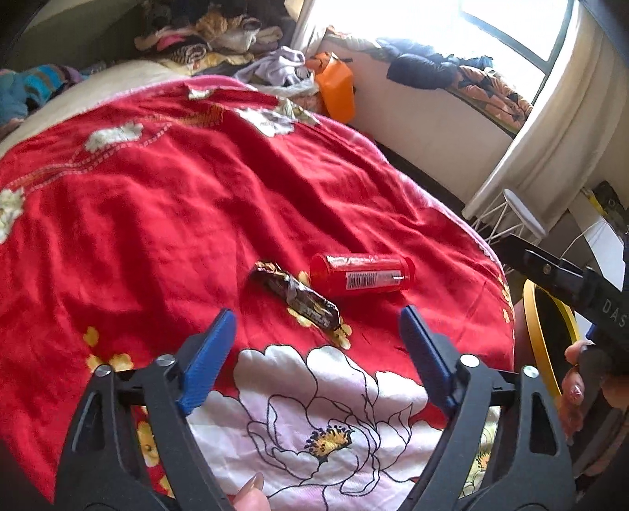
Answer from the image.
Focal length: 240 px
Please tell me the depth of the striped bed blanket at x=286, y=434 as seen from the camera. Can't see any striped bed blanket.
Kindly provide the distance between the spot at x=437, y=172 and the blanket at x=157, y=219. 155.8cm.
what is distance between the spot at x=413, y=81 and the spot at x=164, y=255 150.8cm.
